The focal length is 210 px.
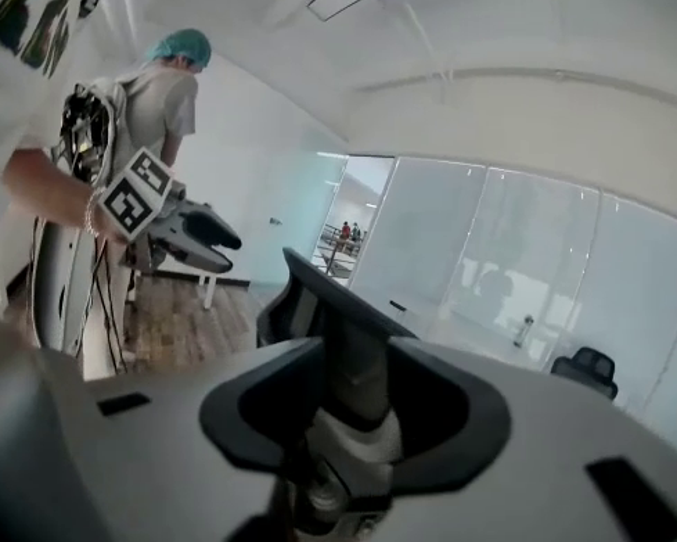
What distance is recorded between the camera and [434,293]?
202.6 cm

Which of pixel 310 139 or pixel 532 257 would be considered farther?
pixel 310 139

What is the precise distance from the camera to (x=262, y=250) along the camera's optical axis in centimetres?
289.2

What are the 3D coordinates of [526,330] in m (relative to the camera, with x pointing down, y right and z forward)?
(0.588, 1.598, 1.389)

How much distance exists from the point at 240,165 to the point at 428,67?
2735mm

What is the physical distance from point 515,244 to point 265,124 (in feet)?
10.311

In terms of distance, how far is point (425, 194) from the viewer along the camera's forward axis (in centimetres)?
212.7

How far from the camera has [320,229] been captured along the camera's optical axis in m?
3.279

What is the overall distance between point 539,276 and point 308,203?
2957mm

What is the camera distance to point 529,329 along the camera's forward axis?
137.5 centimetres

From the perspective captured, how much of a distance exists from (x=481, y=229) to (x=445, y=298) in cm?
78.2

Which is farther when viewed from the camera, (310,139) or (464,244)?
(310,139)

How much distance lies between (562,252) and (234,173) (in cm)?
355.2

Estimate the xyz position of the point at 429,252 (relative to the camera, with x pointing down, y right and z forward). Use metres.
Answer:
(-0.176, 0.969, 2.081)

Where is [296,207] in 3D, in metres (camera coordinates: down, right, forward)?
(-0.906, -0.615, 2.924)

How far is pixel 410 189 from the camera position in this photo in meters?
2.266

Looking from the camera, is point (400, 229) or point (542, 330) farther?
point (400, 229)

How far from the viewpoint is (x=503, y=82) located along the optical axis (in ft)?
4.502

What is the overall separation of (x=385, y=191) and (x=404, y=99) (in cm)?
153.7

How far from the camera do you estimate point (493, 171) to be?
62.98 inches

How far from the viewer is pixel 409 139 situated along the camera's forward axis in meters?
2.301
